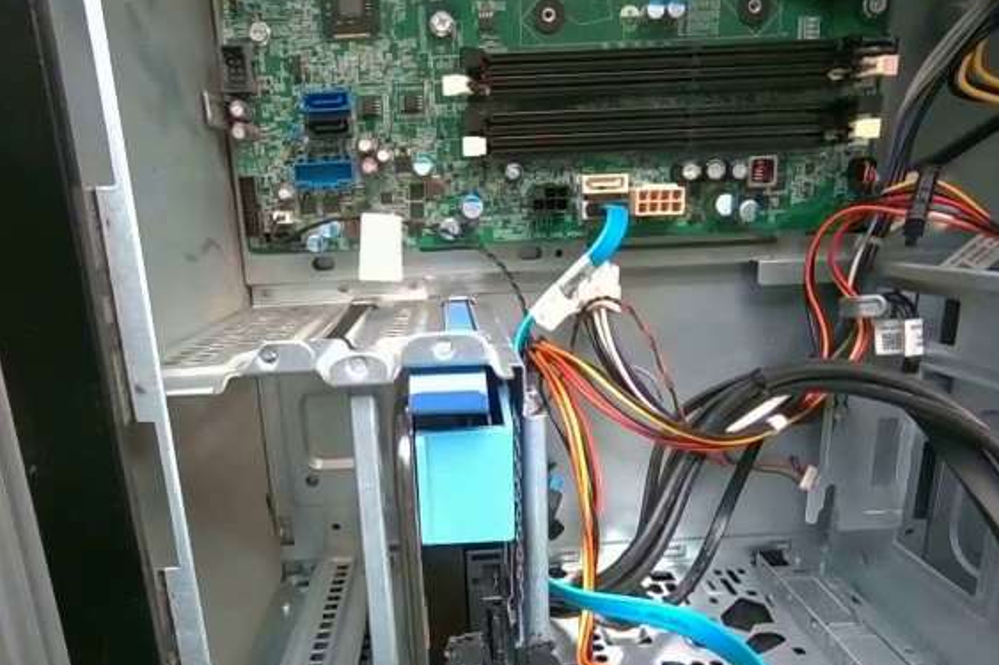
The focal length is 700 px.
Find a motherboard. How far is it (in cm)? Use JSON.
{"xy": [476, 110], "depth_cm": 25.6}
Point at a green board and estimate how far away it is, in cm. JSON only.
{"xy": [398, 66], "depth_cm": 26.2}
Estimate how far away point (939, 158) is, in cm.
28.2
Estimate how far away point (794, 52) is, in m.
0.259
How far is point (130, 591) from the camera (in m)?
0.145
